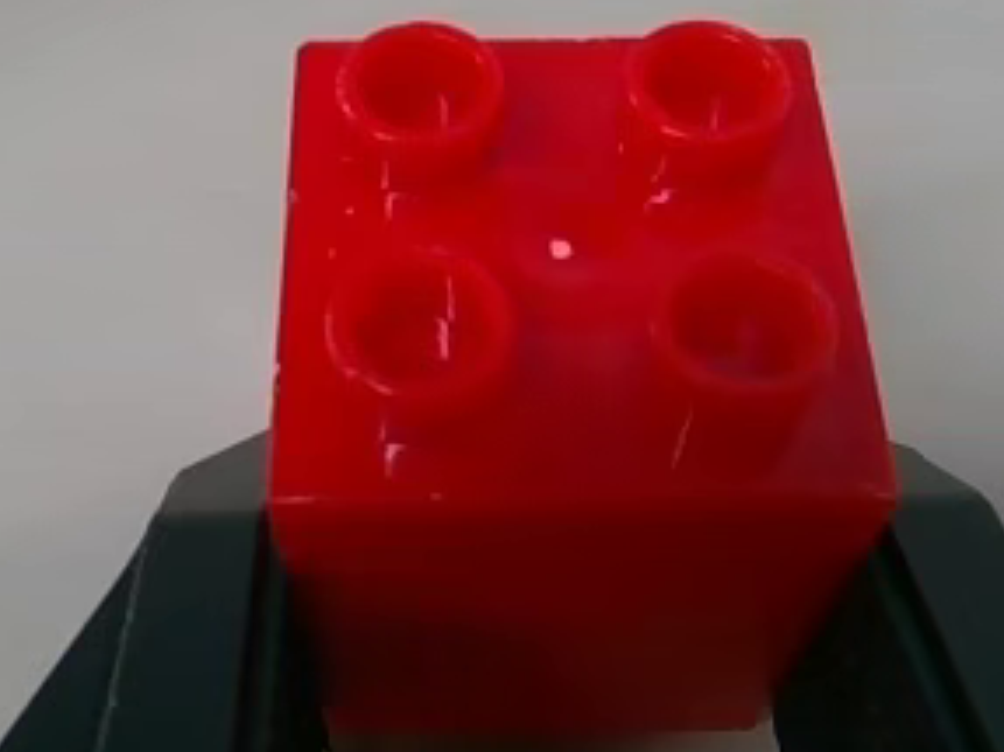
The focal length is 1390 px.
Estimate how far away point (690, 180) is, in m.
0.08
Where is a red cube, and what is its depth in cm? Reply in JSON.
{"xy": [585, 470], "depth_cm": 7.0}
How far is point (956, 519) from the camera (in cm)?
7.4
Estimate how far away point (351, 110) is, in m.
0.08
